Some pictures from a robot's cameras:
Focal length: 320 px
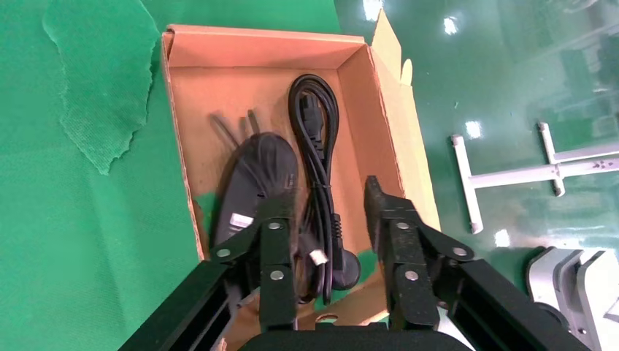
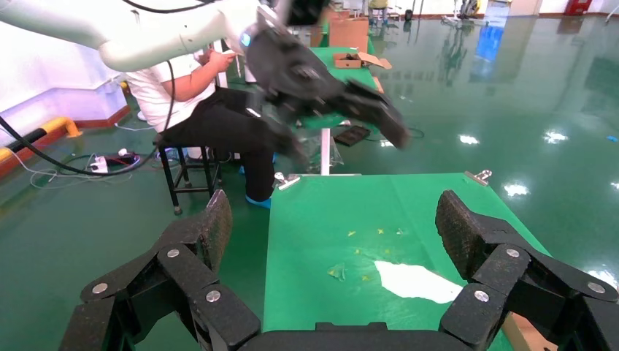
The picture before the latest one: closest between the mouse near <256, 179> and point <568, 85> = The mouse near <256, 179>.
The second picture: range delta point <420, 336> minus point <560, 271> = -23 mm.
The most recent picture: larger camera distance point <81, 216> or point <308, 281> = Point <81, 216>.
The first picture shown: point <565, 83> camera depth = 2268 mm.
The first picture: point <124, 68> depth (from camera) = 238 mm.
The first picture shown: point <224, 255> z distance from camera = 94 mm.
